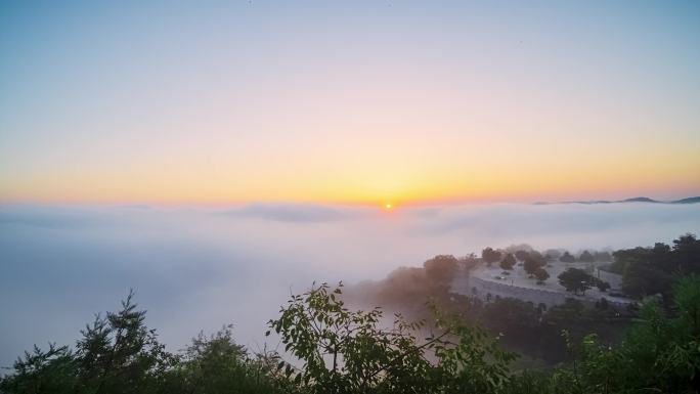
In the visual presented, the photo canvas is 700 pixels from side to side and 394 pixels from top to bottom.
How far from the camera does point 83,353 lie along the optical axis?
12.3m

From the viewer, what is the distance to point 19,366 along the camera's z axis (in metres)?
6.59

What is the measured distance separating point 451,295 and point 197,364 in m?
72.8

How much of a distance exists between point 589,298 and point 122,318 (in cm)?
7385

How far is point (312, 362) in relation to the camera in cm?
516

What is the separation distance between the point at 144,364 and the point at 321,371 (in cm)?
1032

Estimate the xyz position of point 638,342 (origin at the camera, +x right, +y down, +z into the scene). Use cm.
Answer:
(471, 238, 564)

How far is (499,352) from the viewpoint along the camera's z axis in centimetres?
531

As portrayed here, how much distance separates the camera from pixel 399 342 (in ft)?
19.2

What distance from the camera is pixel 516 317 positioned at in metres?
59.7

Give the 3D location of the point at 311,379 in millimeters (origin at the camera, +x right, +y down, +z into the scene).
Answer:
(-659, 3127, 5914)

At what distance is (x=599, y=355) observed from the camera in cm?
609

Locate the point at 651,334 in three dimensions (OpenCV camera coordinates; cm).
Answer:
(483, 220, 553)

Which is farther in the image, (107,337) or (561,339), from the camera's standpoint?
(561,339)

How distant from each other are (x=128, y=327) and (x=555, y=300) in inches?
2779

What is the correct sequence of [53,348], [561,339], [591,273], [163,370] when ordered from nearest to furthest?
[53,348]
[163,370]
[561,339]
[591,273]

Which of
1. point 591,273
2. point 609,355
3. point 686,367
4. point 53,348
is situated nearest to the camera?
point 686,367

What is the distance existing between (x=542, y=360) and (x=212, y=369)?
2112 inches

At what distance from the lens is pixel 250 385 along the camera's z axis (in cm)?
640

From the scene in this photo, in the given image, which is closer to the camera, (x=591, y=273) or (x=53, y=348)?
(x=53, y=348)

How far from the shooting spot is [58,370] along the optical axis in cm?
565

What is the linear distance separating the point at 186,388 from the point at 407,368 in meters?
9.16
